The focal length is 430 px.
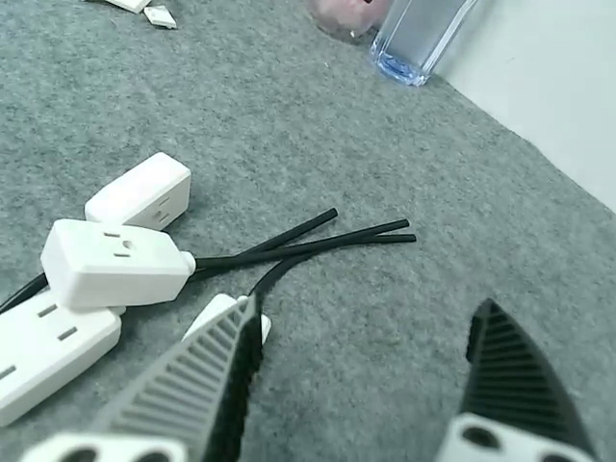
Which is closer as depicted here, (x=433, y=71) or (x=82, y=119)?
(x=82, y=119)

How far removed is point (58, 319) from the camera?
13.7 cm

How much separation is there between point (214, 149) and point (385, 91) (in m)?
0.146

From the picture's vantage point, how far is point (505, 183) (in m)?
0.297

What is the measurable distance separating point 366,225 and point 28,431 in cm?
16.7

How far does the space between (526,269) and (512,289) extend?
0.021 meters

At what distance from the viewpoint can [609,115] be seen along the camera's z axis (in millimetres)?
303

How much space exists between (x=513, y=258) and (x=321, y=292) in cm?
13.0

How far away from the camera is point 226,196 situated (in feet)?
0.685

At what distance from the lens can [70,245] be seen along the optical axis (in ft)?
0.445

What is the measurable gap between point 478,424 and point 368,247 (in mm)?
151

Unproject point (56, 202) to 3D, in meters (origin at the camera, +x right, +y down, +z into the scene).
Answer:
(-0.102, -0.012, 0.179)

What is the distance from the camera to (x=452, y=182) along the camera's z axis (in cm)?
27.8

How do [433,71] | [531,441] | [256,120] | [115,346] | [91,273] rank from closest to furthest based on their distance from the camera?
1. [531,441]
2. [91,273]
3. [115,346]
4. [256,120]
5. [433,71]

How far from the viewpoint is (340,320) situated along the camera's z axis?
19.4cm

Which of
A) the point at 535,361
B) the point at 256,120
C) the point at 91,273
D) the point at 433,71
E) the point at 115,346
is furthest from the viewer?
the point at 433,71

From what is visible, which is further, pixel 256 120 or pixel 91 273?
pixel 256 120

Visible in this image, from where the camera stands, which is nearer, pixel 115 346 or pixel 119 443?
pixel 119 443

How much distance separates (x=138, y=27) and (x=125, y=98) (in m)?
0.062

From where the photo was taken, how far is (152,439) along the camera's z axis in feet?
0.245

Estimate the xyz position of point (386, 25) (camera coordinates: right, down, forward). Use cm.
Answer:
(5.9, -15.1, 31.7)

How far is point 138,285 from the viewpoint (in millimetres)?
148

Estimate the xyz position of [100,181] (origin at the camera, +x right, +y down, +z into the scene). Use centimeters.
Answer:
(-9.0, -2.2, 19.1)
